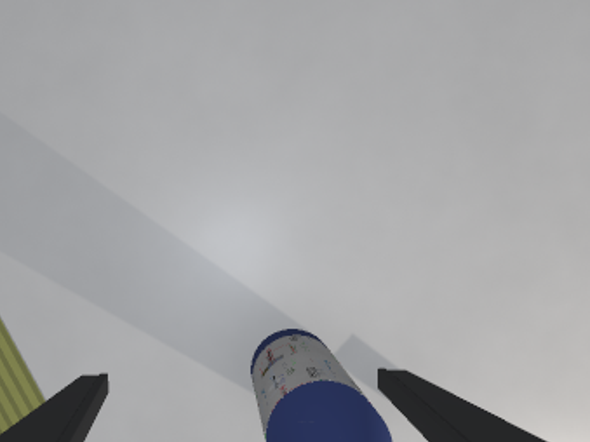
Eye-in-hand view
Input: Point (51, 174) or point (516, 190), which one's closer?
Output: point (51, 174)
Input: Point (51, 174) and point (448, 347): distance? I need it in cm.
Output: 29.7
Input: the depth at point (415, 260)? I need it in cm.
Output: 33.0
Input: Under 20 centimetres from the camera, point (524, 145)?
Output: Nope.
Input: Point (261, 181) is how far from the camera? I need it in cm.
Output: 30.8
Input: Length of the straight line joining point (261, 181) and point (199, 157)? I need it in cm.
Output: 4.5
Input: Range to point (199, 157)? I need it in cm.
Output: 29.9
